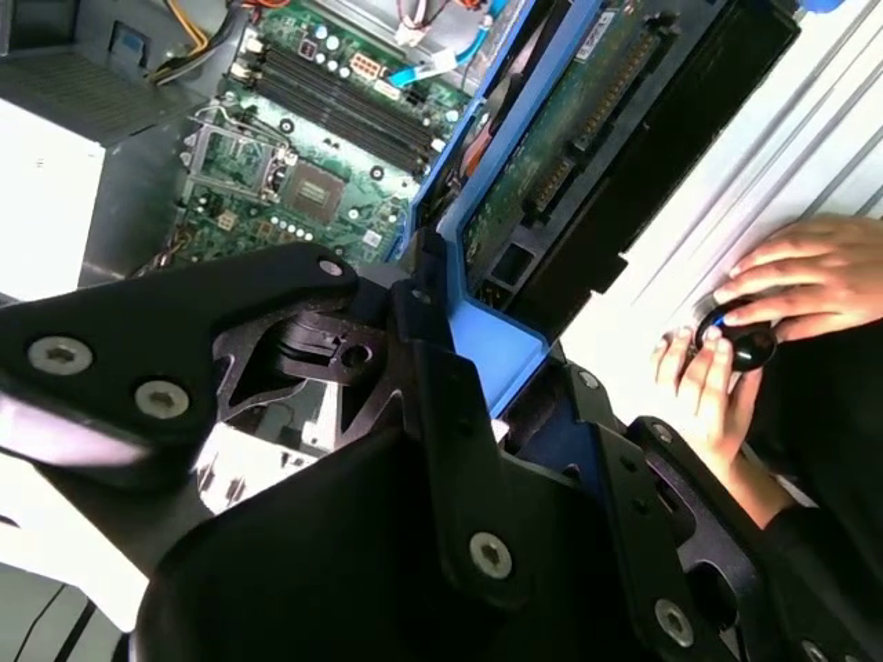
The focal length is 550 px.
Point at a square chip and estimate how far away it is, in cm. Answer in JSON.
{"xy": [313, 192], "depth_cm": 43.2}
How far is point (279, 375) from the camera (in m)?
0.107
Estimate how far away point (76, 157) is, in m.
0.279
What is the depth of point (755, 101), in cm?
41.4
